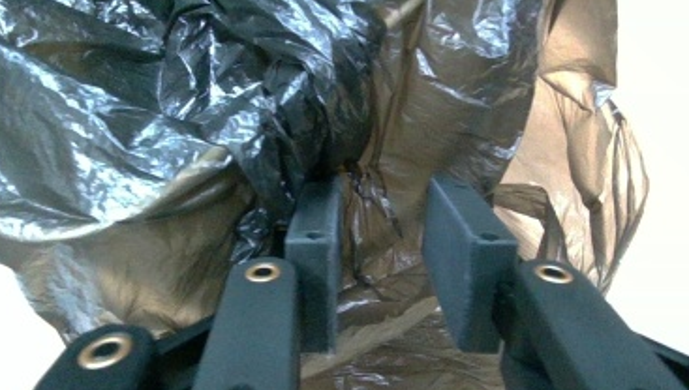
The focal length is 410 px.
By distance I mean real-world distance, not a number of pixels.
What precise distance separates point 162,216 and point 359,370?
8.8cm

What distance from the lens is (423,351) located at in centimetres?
12.9

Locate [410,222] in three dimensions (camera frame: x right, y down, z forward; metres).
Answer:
(0.016, 0.007, 0.101)

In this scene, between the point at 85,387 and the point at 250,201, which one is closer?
the point at 85,387

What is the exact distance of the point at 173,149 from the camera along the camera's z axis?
7.6 centimetres

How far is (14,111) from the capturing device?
3.01 inches

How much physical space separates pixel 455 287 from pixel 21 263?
0.278 feet

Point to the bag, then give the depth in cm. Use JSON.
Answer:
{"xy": [134, 107], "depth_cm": 7.9}

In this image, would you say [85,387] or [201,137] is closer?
[85,387]

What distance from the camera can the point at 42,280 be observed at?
0.080m

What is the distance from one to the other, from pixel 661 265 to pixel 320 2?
0.647 feet

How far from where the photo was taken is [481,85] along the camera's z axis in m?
0.089

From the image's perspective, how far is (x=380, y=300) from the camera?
104 millimetres

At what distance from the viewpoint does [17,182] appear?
0.075 m

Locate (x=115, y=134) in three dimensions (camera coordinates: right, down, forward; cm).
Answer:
(-4.3, -1.1, 7.6)

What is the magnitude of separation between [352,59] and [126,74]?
48 millimetres

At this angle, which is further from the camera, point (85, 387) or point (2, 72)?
point (2, 72)

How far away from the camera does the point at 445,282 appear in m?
0.087
